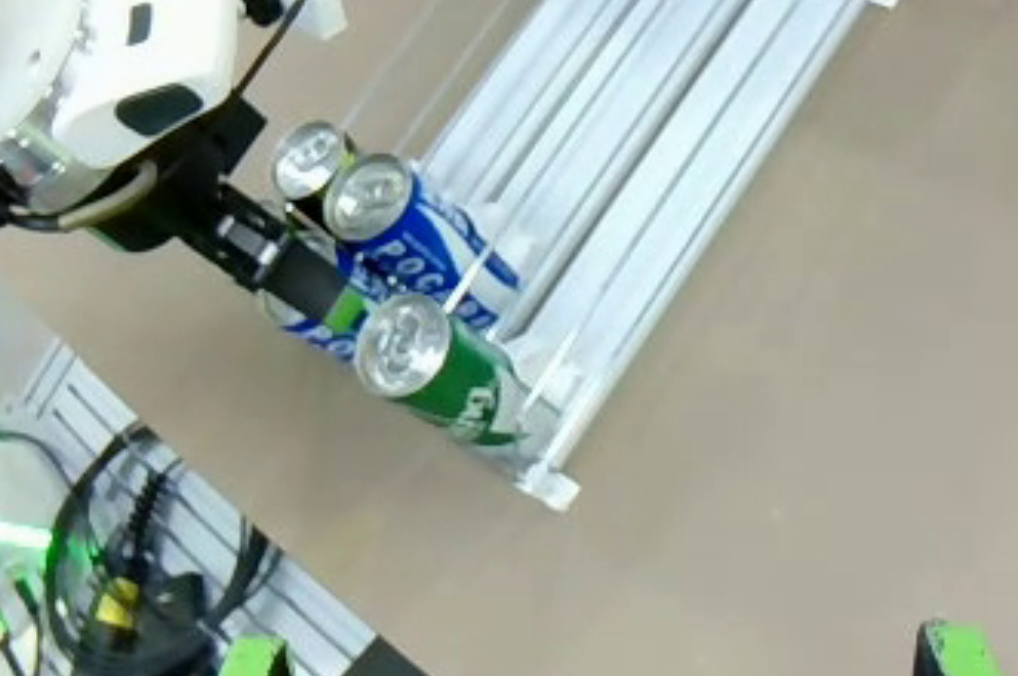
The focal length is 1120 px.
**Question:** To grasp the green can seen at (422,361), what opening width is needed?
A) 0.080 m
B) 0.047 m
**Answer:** B) 0.047 m

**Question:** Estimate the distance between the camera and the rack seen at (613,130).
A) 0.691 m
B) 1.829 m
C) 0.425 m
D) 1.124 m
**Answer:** A) 0.691 m

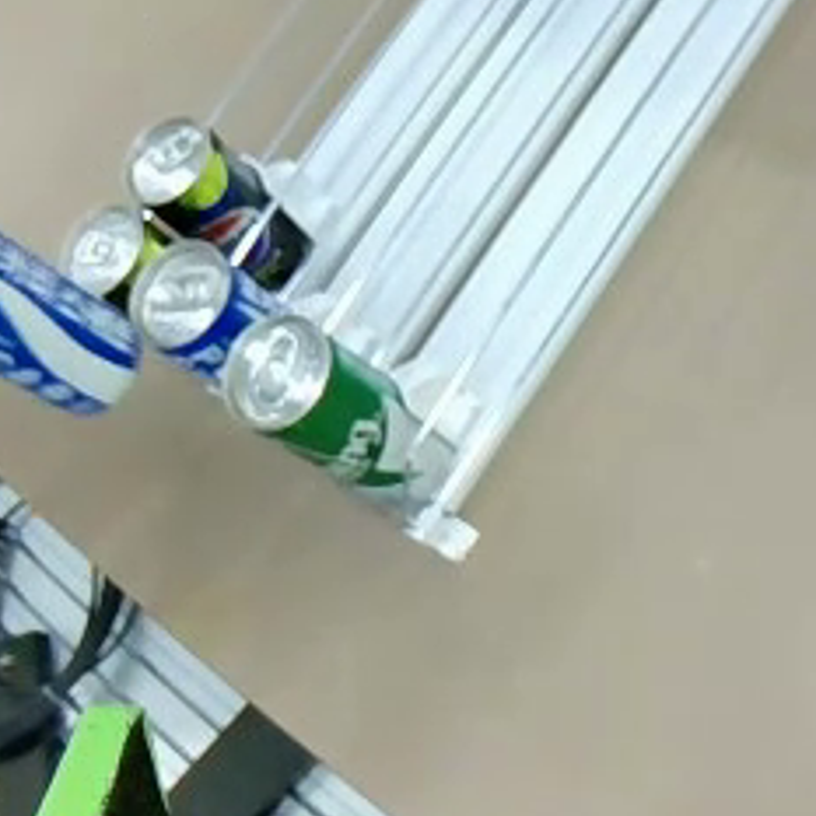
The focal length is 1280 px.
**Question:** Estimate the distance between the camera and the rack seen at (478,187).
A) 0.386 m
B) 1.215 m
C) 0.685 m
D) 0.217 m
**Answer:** C) 0.685 m

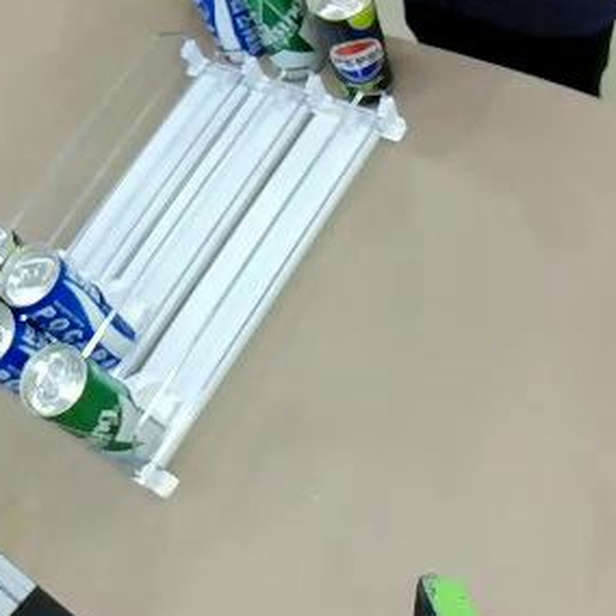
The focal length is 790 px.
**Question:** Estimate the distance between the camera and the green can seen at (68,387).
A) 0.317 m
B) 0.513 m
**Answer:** B) 0.513 m

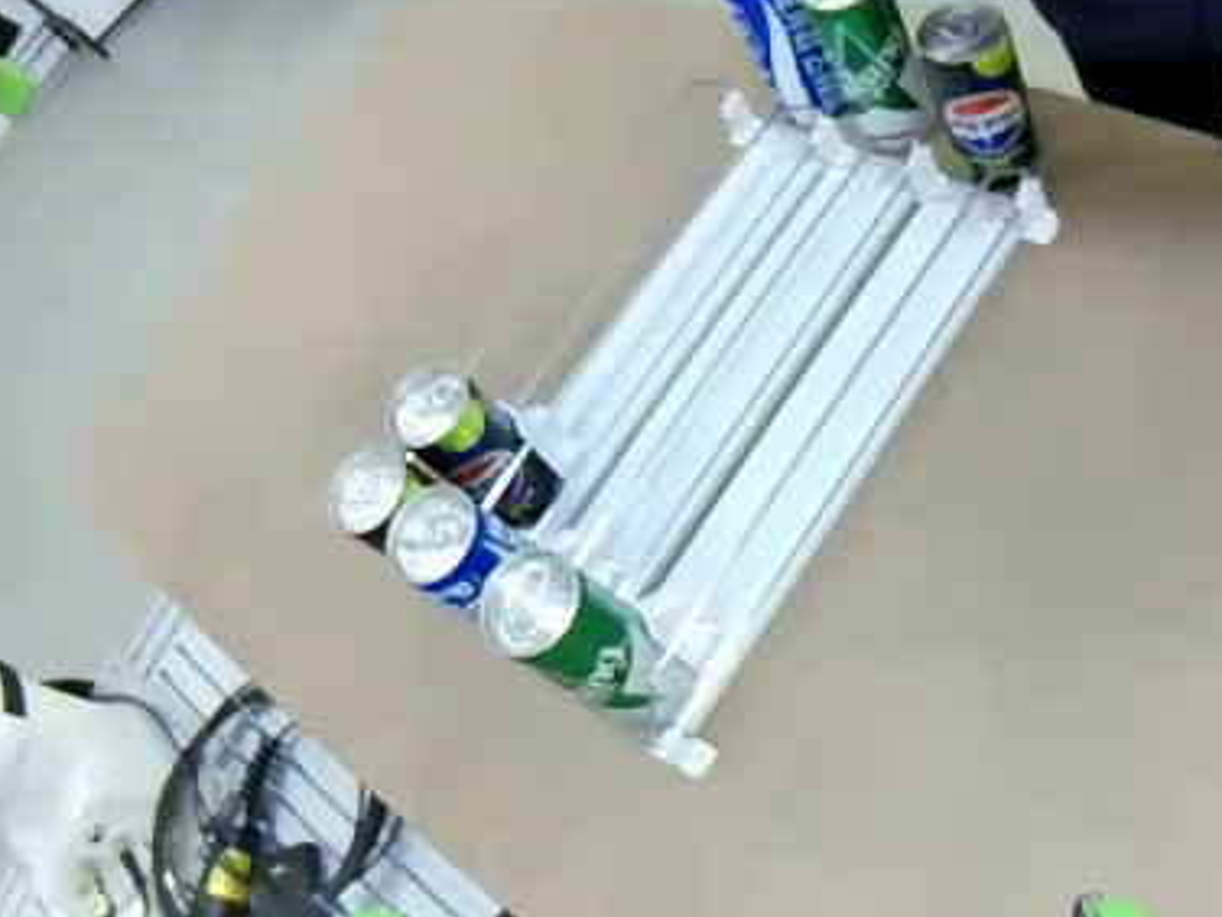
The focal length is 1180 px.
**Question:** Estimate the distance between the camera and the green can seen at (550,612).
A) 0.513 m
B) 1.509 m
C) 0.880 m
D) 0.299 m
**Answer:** A) 0.513 m

